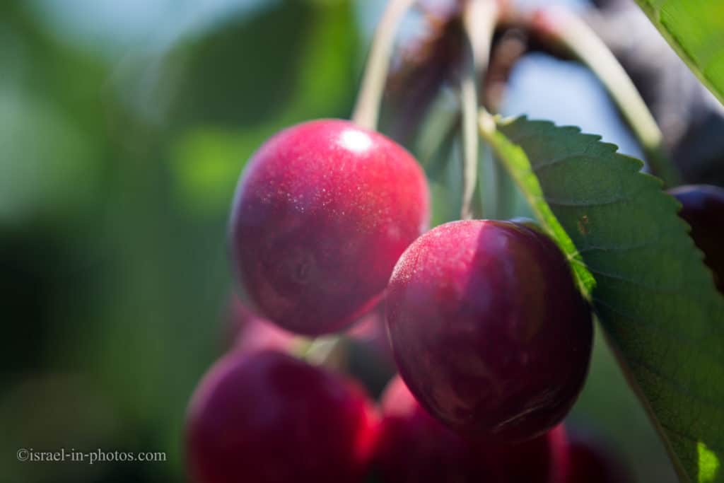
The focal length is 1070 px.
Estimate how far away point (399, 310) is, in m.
0.10
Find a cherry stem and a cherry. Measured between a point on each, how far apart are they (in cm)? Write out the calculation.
Cherry stem: at (608, 77), depth ≈ 13.7 cm
Cherry: at (490, 329), depth ≈ 10.1 cm
Offset in the image plane ≈ 3.5 cm
Depth offset = 13.7 - 10.1 = 3.6 cm
Straight-line distance = √(offset in the image plane² + depth offset²) = √(3.5² + 3.6²) = 5.0 cm
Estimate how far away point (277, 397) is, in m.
0.13
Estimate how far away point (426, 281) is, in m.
0.10
